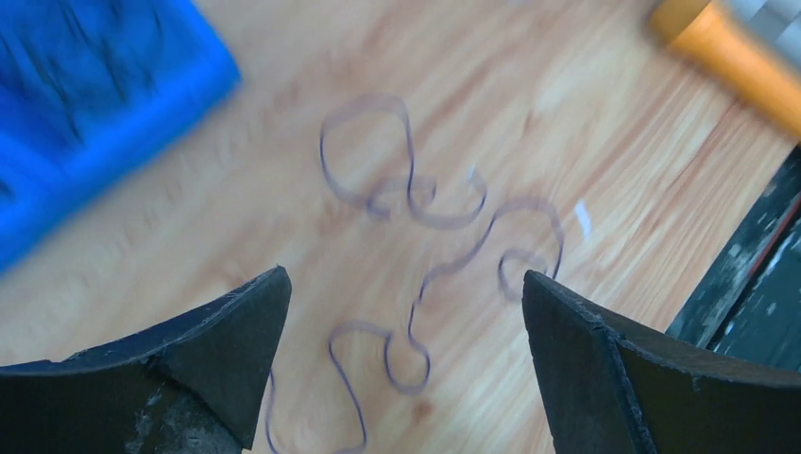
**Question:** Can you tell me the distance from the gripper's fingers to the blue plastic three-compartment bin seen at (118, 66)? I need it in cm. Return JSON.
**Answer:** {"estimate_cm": 35.9}

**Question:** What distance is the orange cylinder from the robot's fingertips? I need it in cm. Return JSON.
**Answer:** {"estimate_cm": 38.5}

